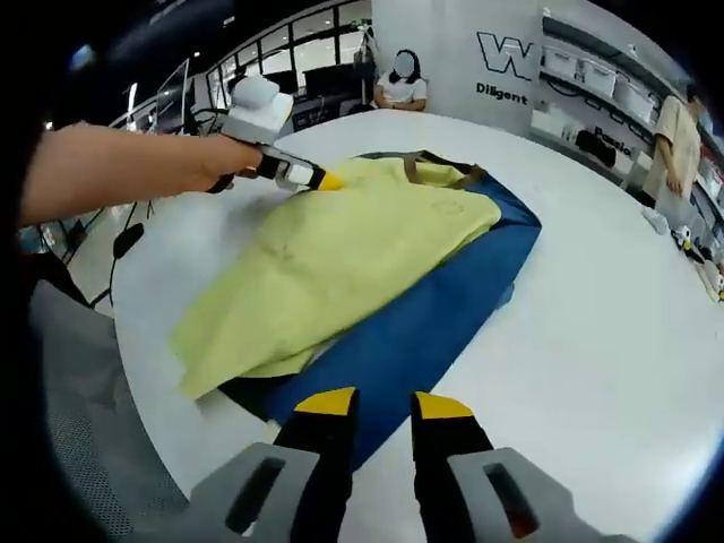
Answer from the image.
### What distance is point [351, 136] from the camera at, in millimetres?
668 millimetres

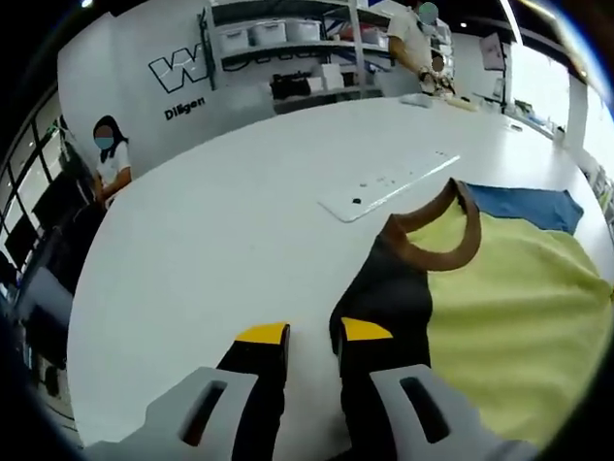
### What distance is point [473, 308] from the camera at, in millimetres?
104 millimetres

